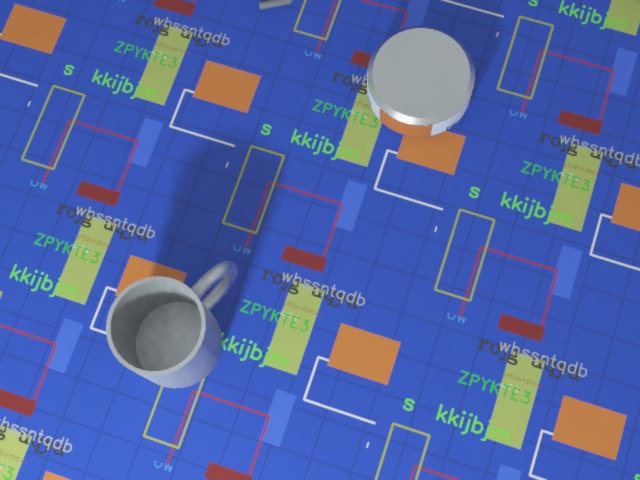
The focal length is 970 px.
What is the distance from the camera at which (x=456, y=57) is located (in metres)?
0.765

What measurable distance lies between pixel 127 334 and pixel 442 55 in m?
0.326

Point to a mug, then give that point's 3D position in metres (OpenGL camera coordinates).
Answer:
[169,327], at (-0.117, -0.068, -0.752)

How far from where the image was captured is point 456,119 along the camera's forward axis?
2.542ft

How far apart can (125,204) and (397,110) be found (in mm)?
231

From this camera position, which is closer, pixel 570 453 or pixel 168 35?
pixel 570 453

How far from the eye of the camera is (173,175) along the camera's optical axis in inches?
31.00

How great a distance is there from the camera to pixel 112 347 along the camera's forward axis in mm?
670

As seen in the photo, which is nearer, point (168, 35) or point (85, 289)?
point (85, 289)

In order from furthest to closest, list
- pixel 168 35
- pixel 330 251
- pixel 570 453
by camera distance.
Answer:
pixel 168 35 → pixel 330 251 → pixel 570 453

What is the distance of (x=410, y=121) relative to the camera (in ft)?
2.481

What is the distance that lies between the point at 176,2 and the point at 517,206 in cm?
33.5

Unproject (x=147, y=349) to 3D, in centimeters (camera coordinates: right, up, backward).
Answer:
(-13.3, -8.4, -74.8)

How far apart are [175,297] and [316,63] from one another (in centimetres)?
22.9

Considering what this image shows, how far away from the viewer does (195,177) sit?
786 millimetres

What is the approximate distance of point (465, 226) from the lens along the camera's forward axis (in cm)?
76.6

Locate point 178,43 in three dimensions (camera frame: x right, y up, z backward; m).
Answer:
(-0.119, 0.166, -0.817)

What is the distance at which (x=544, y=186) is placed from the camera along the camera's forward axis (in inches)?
30.40
